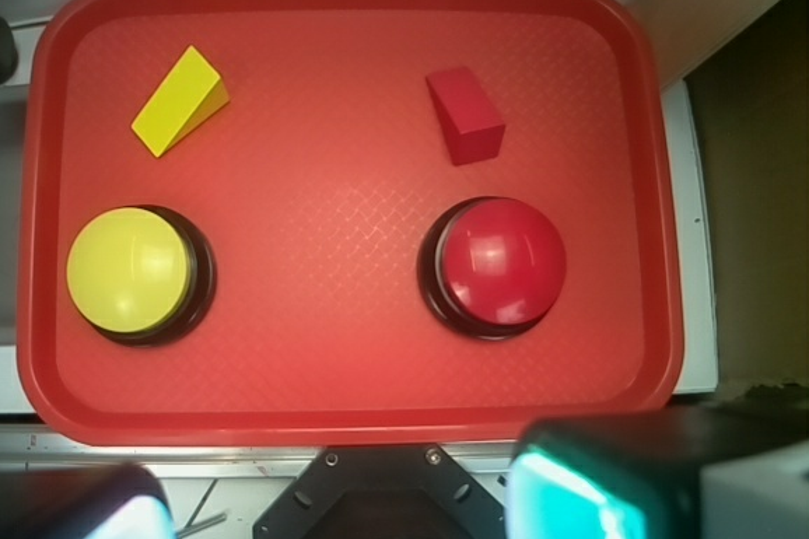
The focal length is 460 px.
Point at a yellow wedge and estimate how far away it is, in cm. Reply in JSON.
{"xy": [178, 101], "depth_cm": 28.4}
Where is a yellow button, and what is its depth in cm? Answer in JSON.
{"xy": [133, 272], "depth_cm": 26.0}
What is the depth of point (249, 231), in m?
0.295
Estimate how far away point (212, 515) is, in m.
0.287
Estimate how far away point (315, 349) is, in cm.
29.1
